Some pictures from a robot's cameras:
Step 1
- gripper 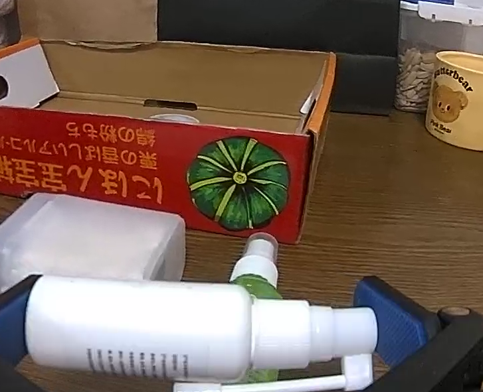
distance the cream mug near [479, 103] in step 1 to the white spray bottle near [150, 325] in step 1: 408 millimetres.
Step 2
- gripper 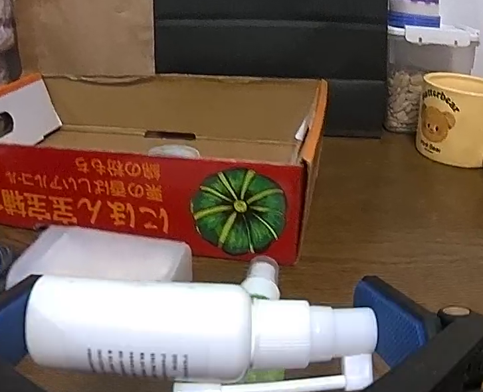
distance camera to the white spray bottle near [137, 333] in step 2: 107 millimetres.
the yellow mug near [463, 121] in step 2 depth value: 443 millimetres.
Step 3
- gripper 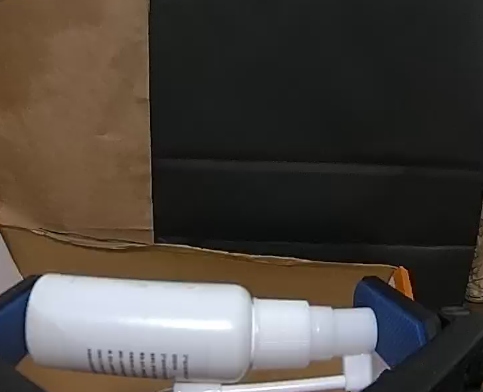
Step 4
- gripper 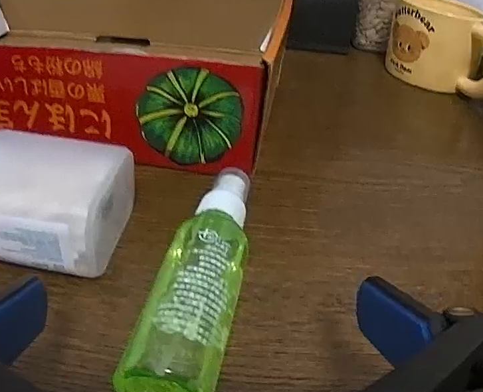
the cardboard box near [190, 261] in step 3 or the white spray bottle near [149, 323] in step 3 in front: The white spray bottle.
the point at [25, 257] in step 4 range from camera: 197 millimetres.
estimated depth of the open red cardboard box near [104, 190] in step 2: 315 millimetres.
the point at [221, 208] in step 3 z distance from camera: 374 millimetres.
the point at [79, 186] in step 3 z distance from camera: 421 millimetres.
